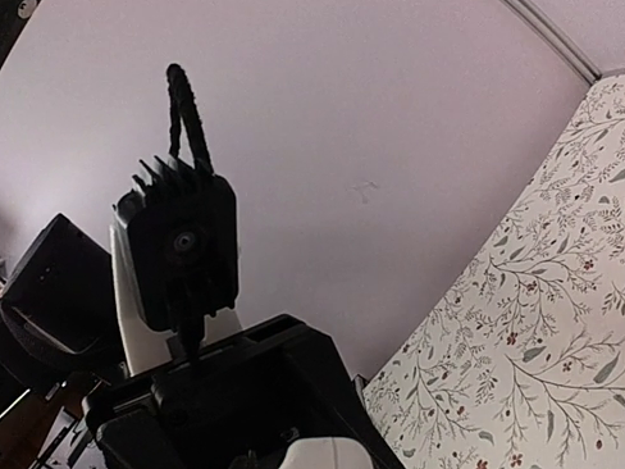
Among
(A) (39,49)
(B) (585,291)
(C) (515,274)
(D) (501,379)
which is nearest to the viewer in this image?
(B) (585,291)

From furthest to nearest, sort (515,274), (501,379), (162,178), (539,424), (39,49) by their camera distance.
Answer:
(39,49)
(515,274)
(501,379)
(539,424)
(162,178)

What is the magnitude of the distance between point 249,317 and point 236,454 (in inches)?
24.26

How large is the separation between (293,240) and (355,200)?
12.4cm

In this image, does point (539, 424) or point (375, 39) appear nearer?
point (539, 424)

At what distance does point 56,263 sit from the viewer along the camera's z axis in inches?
7.20

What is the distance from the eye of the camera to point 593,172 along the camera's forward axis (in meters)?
0.51

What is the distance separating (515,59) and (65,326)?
2.587 ft

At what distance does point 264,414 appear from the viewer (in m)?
0.17

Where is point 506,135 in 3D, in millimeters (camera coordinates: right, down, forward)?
(346, -178, 716)

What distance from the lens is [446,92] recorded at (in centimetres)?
70.1

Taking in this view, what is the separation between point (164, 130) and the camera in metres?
0.70

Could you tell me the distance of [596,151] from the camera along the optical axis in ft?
1.75

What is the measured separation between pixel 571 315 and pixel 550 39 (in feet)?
1.78

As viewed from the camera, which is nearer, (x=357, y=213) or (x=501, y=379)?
(x=501, y=379)

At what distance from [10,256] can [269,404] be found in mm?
822

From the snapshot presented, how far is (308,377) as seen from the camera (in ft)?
0.49

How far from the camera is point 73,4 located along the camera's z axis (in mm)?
647

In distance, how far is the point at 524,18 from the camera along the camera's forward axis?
670mm

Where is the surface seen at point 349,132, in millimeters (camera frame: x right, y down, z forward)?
(61, -169, 712)

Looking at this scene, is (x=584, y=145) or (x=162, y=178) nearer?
(x=162, y=178)

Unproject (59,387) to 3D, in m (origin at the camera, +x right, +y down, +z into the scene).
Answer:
(-0.575, 0.345, 0.837)

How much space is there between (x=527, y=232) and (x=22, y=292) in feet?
2.02
